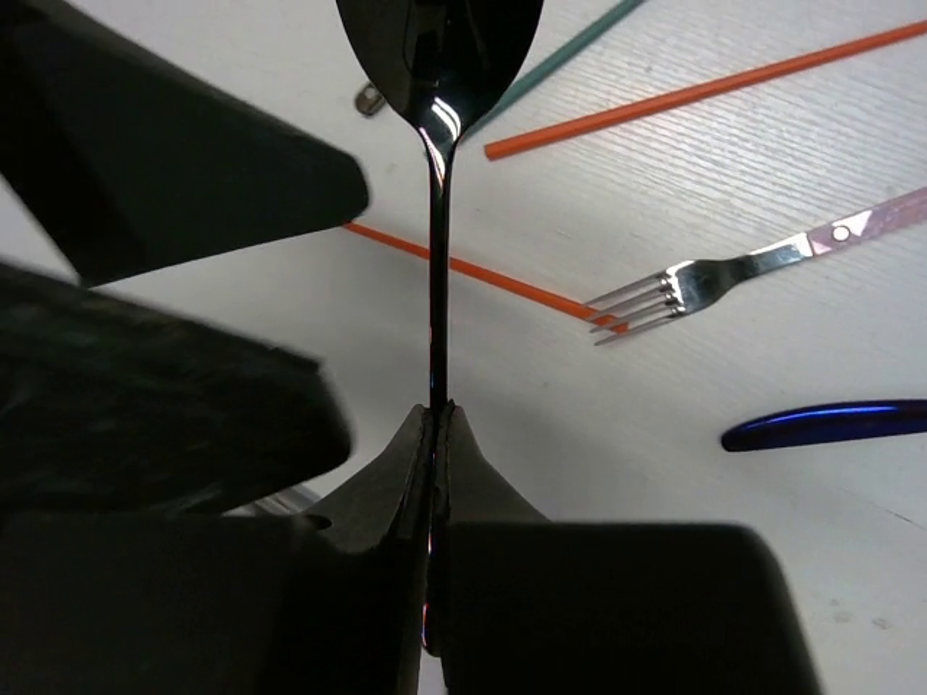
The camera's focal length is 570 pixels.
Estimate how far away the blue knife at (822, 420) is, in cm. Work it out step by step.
Actual size ≈ 1.7 cm
Endpoints: (821, 406), (825, 442)
Apparent size = √((825 - 821)² + (442 - 406)²) = 36 px
Distance = focal length × actual size / apparent size = 570 × 1.7 / 36 = 26.9 cm
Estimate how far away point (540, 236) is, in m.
0.288
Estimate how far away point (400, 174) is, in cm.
30.9
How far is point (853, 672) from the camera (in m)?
0.269
